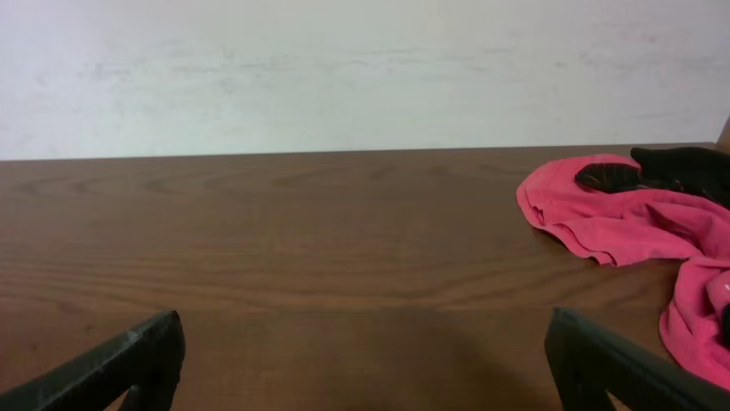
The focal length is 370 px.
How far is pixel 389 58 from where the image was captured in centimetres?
52.8

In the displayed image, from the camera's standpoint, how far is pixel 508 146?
60.2cm

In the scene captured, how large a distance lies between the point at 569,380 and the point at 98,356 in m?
0.10

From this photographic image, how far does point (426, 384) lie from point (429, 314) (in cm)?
6.4

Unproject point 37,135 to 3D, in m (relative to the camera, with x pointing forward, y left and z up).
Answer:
(0.610, 0.540, 0.114)

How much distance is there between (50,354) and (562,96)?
677 millimetres

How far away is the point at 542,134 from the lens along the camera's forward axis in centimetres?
59.1

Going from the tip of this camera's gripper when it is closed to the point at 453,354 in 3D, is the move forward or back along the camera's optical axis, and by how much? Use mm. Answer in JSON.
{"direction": "forward", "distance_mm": 184}

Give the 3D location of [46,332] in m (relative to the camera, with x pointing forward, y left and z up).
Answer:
(0.310, 0.267, -0.109)

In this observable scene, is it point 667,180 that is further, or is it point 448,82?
point 448,82

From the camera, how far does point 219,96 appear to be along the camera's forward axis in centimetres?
56.2

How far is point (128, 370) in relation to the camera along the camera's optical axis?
7.4 cm

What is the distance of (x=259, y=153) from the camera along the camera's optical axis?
613 mm

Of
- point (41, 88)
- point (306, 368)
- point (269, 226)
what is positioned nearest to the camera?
point (306, 368)

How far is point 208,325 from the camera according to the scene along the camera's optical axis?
1.020 feet

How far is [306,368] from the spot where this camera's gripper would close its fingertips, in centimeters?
20.3

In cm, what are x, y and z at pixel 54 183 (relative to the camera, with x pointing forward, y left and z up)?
(55.2, 46.4, 3.1)

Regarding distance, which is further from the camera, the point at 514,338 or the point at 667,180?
the point at 667,180

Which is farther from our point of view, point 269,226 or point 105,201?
point 105,201

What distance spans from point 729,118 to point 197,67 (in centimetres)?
81.8

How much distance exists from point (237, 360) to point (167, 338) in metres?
0.22

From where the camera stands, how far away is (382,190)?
49.8 cm

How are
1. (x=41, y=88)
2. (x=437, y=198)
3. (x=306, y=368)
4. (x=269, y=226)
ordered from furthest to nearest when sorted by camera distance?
(x=41, y=88)
(x=437, y=198)
(x=269, y=226)
(x=306, y=368)

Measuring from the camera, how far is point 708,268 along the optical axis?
30.8 centimetres

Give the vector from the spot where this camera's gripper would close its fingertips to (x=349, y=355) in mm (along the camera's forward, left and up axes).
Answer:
(187, 9, -81)

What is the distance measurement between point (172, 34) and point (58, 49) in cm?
17.8

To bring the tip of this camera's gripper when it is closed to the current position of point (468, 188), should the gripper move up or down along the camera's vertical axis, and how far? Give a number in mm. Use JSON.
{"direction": "up", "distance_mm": 55}
